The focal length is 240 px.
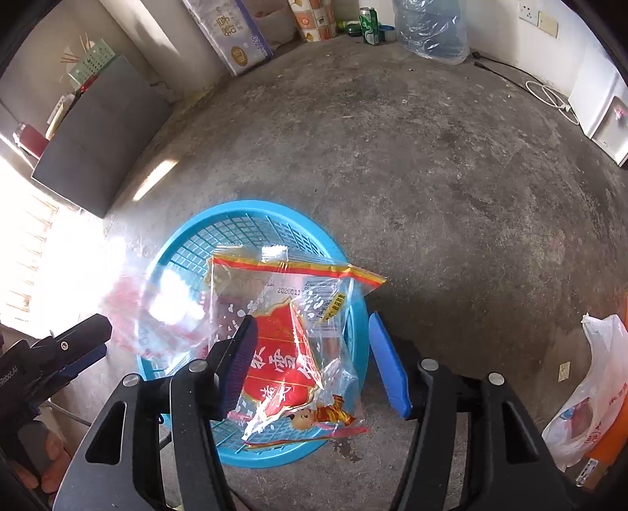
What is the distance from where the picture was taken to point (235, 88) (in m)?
0.694

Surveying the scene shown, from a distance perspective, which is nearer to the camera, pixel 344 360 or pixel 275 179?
pixel 344 360

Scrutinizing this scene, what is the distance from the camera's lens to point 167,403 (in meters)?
0.061

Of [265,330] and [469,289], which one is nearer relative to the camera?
[265,330]

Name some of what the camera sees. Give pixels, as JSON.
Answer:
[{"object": "tissue pack", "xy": [232, 35]}, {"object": "dark board", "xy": [98, 137]}, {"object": "white plastic bag", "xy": [589, 397]}, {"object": "green can", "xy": [369, 26]}]

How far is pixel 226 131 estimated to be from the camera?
604 mm

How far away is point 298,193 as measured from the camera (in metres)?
0.468

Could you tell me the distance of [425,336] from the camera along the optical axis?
33.1cm

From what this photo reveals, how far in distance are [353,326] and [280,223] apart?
0.110 meters

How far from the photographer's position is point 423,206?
0.393 metres

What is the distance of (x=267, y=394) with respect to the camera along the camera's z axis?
5.32 inches

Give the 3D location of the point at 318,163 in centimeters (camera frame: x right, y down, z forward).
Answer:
(1.5, -20.2, 47.9)

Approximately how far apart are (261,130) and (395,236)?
0.439 m

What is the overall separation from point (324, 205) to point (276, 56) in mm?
799

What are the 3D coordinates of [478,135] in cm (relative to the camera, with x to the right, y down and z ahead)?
(38.9, -29.2, 40.7)

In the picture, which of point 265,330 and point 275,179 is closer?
point 265,330

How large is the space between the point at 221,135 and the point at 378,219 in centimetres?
51.5

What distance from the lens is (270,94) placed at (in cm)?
61.6
